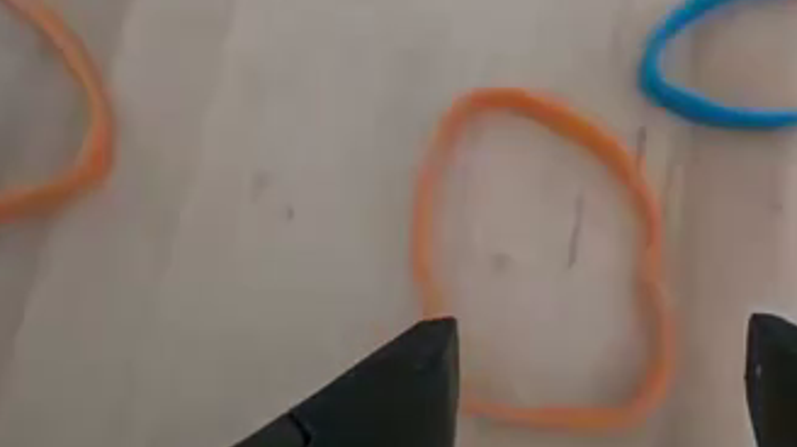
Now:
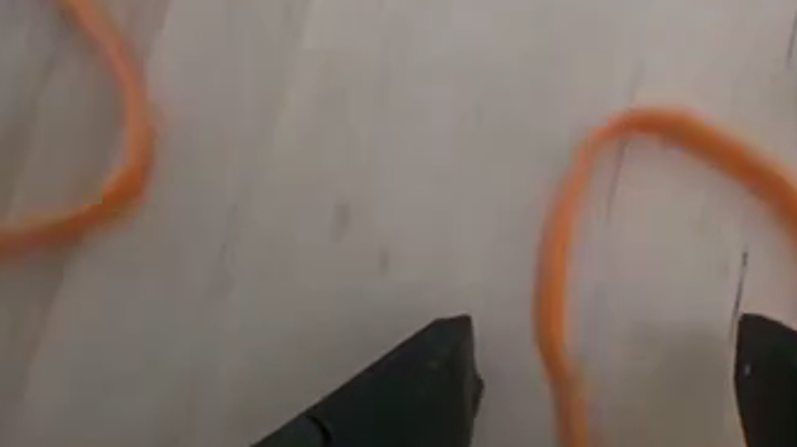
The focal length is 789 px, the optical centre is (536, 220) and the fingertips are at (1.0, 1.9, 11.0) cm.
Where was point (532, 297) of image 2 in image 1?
[409, 240]
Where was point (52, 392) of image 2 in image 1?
[35, 337]
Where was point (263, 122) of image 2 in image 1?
[197, 116]
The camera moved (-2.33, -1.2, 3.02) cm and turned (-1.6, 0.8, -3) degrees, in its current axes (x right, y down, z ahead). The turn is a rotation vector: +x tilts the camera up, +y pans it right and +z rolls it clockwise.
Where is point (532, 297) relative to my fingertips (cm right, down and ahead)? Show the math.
Match in image 1: (409, 240)
Lens distortion: small
Without the rotation = (409, 240) rotated by (1.6, -0.8, 3) degrees = (397, 211)
Parallax in x = 397 - 532 = -135 px
Pixels from centre = 397 - 536 = -139 px
Depth = (focal length * move right - pixels from centre * move ahead) / parallax = (789 * (-2.33) - (-139) * 3.02) / (-135) = (-1838.37 - (-419.78)) / (-135) = -1418.59 / (-135) = 10.5 cm
Right of the camera = (x - centre x) * depth / focal length = (532 - 536) * 10.5 / 789 = -0.1 cm
Down from the camera = (y - centre y) * depth / focal length = (297 - 220) * 10.5 / 789 = 1.0 cm
From the fingertips = (right, down, depth) - fingertips = (-0.1, 1.0, 10.5) - (1.0, 1.9, 11.0) = (-1.1, -0.9, -0.5) cm
Would closing now pinch that exact spot? yes
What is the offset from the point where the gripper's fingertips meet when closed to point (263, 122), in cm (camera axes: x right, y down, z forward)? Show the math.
Match in image 1: (197, 116)
Lens distortion: small
Without the rotation = (197, 116) rotated by (1.6, -0.8, 3) degrees = (189, 75)
Parallax in x = 189 - 263 = -74 px
Pixels from centre = 189 - 536 = -347 px
Depth = (focal length * move right - pixels from centre * move ahead) / parallax = (789 * (-2.33) - (-347) * 3.02) / (-74) = (-1838.37 - (-1047.94)) / (-74) = -790.43 / (-74) = 10.7 cm
Right of the camera = (x - centre x) * depth / focal length = (263 - 536) * 10.7 / 789 = -3.7 cm
Down from the camera = (y - centre y) * depth / focal length = (122 - 220) * 10.7 / 789 = -1.3 cm
From the fingertips = (right, down, depth) - fingertips = (-3.7, -1.3, 10.7) - (1.0, 1.9, 11.0) = (-4.7, -3.2, -0.3) cm
Would closing now pinch that exact spot? no
